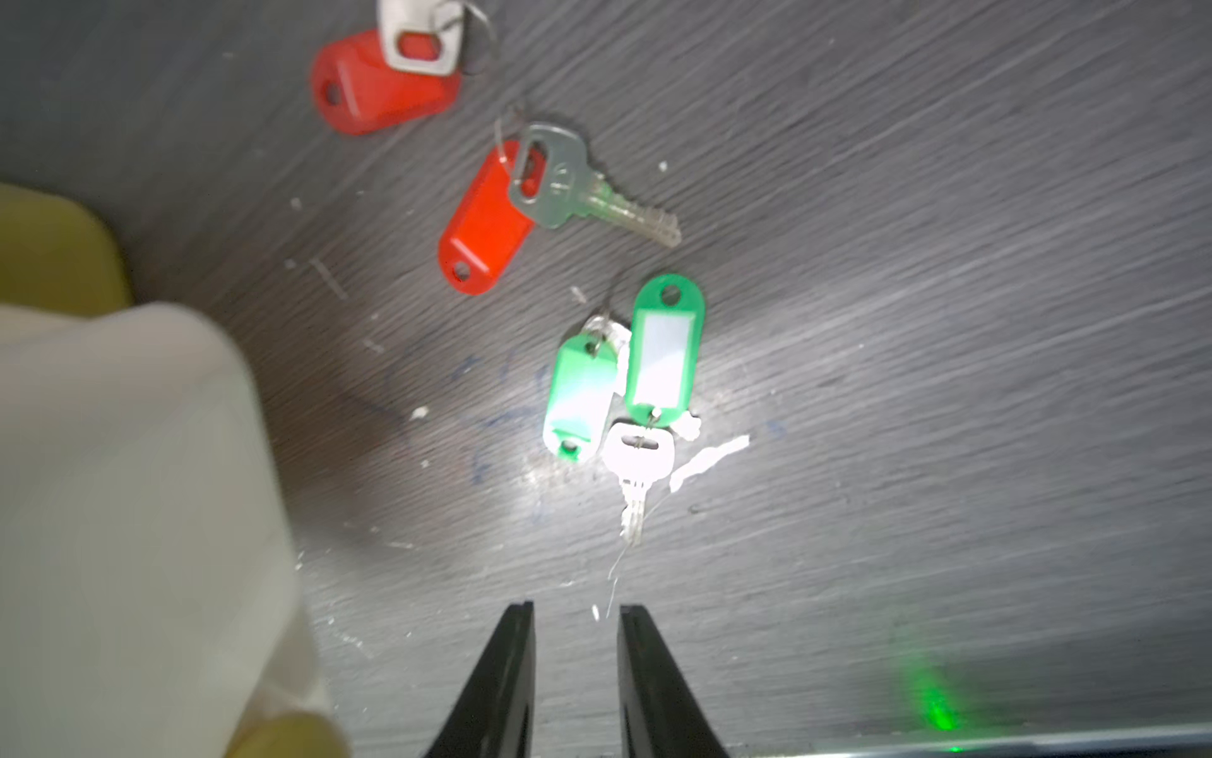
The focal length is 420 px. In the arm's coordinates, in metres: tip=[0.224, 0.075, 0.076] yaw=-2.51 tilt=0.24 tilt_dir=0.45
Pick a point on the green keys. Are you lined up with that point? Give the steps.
Green keys: pixel (663, 354)
Spot straight below the gripper: (633, 450)
Offset right in the picture: about 0.008 m
Offset up in the picture: about 0.036 m
Picture right, in the arm's axes = (cos(yaw), sin(yaw)) = (cos(-2.51), sin(-2.51)) = (-0.807, -0.590)
Picture up, in the arm's axes = (-sin(yaw), cos(yaw)) = (0.590, -0.807)
Move = offset right * picture right + offset up * picture up = 0.008 * (-0.807, -0.590) + 0.036 * (0.590, -0.807) = (0.015, -0.034) m
New position = tip + move = (0.224, 0.075) + (0.015, -0.034) = (0.239, 0.041) m
Length of the move = sqrt(0.015^2 + (-0.034)^2) = 0.037 m
Lined up (within 0.02 m)? 0.037 >= 0.02, so no
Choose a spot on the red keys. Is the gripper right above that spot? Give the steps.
Red keys: pixel (485, 231)
Spot straight below the gripper: (633, 450)
Offset right in the picture: about -0.050 m
Offset up in the picture: about 0.071 m
Picture right, in the arm's axes = (cos(yaw), sin(yaw)) = (cos(-2.51), sin(-2.51)) = (-0.807, -0.590)
Picture up, in the arm's axes = (-sin(yaw), cos(yaw)) = (0.590, -0.807)
Move = offset right * picture right + offset up * picture up = -0.050 * (-0.807, -0.590) + 0.071 * (0.590, -0.807) = (0.082, -0.028) m
New position = tip + move = (0.224, 0.075) + (0.082, -0.028) = (0.306, 0.047) m
Length of the move = sqrt(0.082^2 + (-0.028)^2) = 0.087 m
Lined up (within 0.02 m)? 0.087 >= 0.02, so no
